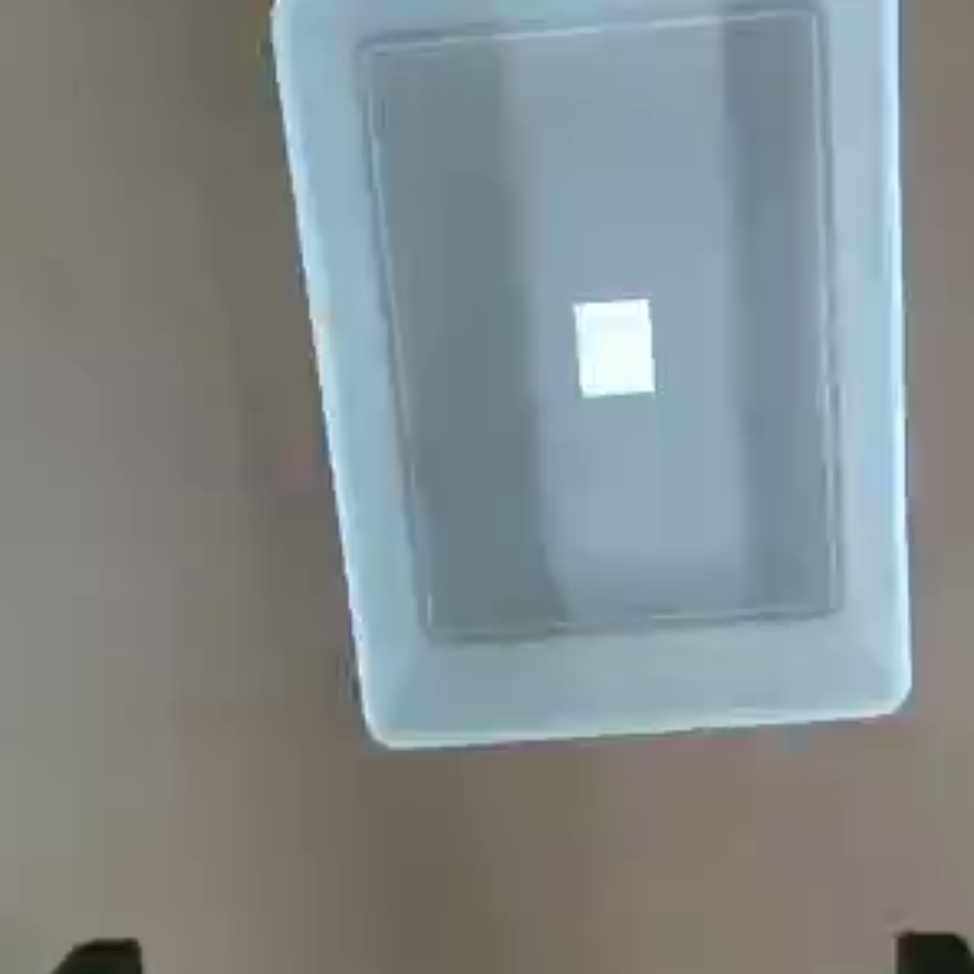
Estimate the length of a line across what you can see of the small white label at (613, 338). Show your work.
Real span: about 4.6 cm
Opposite edges: (611, 301), (617, 396)
Span in the image = sqrt((617 - 611)^2 + (396 - 301)^2) = 95 px
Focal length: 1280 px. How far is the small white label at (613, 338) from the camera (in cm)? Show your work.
Distance = focal length * real span / span in the image = 1280 * 4.6 / 95 = 62.0 cm
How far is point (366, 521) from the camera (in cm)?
56.3
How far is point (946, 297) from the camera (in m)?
0.601
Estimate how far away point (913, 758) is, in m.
0.661
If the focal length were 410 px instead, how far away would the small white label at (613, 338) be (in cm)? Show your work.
Distance = focal length * real span / span in the image = 410 * 4.6 / 95 = 19.9 cm
